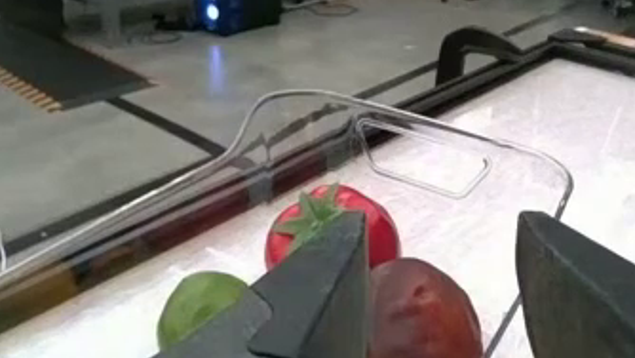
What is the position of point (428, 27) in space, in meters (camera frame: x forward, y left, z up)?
(3.501, -0.652, 0.884)

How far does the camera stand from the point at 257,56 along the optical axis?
3.033m

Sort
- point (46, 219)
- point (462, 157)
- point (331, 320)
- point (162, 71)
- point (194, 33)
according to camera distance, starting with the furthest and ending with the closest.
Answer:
point (194, 33), point (162, 71), point (46, 219), point (462, 157), point (331, 320)

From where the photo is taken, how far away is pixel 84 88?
2642mm

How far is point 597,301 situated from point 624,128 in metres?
0.574

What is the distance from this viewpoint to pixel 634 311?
67 mm

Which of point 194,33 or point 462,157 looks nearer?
point 462,157

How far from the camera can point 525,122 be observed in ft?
1.902

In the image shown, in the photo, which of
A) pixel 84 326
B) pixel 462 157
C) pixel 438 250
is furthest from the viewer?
pixel 462 157

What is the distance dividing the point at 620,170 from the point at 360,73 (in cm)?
242.6

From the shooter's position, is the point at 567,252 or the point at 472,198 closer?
the point at 567,252

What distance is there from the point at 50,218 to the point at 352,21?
2248 mm

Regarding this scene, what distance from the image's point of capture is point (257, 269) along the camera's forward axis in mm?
388

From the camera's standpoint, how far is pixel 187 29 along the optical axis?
3.375 metres

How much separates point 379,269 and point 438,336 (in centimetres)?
4.4

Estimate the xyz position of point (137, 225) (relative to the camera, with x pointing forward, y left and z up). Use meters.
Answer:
(0.398, 0.109, -0.028)

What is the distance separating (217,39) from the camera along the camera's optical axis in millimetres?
3256

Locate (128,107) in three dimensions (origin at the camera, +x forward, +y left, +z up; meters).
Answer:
(2.484, 0.729, 0.283)

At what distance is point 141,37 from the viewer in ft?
10.662

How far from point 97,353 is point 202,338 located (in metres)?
0.290

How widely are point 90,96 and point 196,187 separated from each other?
2314mm

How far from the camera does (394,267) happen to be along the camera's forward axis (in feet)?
0.922

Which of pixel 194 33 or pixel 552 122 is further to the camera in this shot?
pixel 194 33
